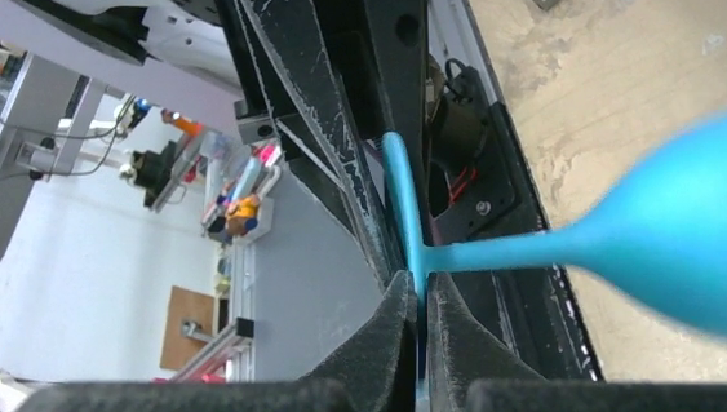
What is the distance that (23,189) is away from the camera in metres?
1.17

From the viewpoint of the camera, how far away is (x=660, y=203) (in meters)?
0.14

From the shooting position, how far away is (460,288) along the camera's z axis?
522mm

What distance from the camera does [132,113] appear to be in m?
1.53

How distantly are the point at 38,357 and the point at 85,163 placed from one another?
5.349 ft

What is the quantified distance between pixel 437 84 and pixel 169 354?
2543mm

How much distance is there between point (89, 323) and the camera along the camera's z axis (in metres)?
2.58

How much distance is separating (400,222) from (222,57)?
40.9 cm

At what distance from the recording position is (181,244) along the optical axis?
310.0 centimetres

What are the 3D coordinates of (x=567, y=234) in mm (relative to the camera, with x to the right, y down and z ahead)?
(61, 8, 161)

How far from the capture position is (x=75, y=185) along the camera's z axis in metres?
2.92

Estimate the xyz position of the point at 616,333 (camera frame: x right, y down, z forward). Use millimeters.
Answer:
(183, 92, 384)

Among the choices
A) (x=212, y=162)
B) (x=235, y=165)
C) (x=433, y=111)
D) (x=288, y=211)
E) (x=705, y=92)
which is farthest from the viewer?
(x=212, y=162)

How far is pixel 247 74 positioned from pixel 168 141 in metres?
1.61

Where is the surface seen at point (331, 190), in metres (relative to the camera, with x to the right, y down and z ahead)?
(-0.011, -0.006, 0.209)

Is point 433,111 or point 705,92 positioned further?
point 433,111

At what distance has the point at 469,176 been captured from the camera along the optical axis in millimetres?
560

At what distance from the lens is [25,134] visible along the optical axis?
3.519ft

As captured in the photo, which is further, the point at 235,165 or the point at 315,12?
the point at 235,165

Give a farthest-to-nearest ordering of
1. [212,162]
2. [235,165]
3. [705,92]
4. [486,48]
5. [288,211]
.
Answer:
[212,162] → [235,165] → [288,211] → [486,48] → [705,92]

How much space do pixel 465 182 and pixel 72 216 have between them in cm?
270.0

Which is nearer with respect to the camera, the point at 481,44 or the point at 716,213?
the point at 716,213

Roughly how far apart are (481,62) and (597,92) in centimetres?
17.4
